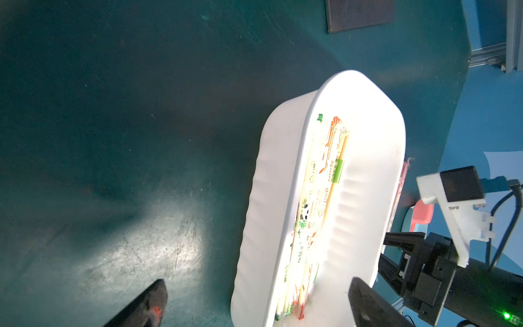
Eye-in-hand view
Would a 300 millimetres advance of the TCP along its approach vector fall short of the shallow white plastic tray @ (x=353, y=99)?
no
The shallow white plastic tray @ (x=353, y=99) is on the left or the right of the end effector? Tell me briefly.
The answer is right.
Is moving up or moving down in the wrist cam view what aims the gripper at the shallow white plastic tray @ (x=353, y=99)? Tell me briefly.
Nudge it up.
